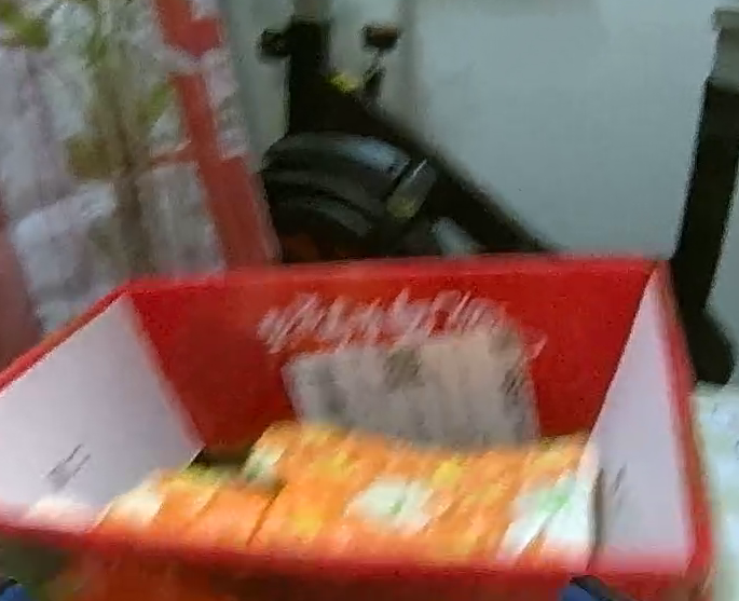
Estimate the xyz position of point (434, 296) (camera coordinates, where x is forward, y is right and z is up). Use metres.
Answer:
(0.418, 0.033, 0.002)

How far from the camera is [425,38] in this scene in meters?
1.355

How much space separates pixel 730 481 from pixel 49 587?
1.178 feet

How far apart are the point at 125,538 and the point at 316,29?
1.017 m

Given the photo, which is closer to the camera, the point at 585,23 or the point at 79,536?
the point at 79,536

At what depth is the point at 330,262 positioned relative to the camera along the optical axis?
4.072ft

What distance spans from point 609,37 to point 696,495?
1132 millimetres

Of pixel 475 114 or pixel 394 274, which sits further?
pixel 475 114

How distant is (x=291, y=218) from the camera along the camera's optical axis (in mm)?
1242

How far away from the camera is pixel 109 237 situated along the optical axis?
3.045 ft

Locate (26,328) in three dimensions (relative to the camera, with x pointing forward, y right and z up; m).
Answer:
(0.833, -0.376, -0.025)

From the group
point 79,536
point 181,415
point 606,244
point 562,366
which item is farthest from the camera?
point 606,244

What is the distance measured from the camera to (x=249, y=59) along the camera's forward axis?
122.7cm

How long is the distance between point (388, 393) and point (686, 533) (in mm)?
256

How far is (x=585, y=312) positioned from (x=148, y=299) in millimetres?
248

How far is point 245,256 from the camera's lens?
44.31 inches

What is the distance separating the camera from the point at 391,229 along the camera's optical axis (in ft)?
3.777

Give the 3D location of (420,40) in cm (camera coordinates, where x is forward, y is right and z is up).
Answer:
(136.0, 9.3, 45.5)

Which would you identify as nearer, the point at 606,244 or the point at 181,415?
the point at 181,415

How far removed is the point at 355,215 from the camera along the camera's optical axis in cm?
118.3

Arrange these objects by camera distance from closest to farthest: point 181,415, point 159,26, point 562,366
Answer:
point 562,366 → point 181,415 → point 159,26

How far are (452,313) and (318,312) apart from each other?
0.074 m

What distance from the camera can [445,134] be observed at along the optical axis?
1.400 m
